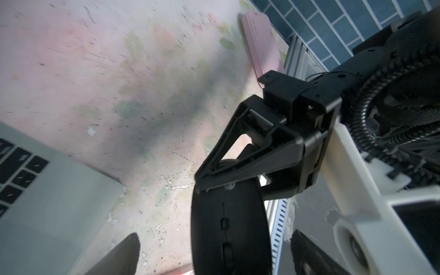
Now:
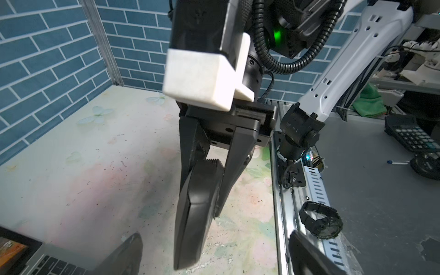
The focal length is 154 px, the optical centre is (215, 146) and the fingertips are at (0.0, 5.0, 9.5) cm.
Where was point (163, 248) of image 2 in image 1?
[144, 159]
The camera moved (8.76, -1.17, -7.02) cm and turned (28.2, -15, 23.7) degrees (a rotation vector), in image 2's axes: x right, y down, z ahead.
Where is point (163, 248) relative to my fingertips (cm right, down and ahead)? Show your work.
Same point in image 1: (144, 159)
Lens distortion: small
Without the rotation = (144, 159) rotated by (-28.2, 15, -23.7) degrees = (208, 265)
Shift in x = 208 − 163 = 45 px
Pixels from centre = 208 − 215 = -7 px
Depth = (focal length × move right − pixels from centre × move ahead) / shift = (154 × 8.76 − (-7) × (-7.02)) / 45 = (1349.04 − 49.14) / 45 = 1299.9 / 45 = 28.9 cm
Right of the camera ≈ -9.6 cm
Down from the camera ≈ 17.8 cm
From the fingertips = (right, down, depth) − fingertips = (-9.6, 17.8, 28.9) − (0.0, 5.0, 9.5) = (-9.6, 12.8, 19.4) cm
Between the fingers? no
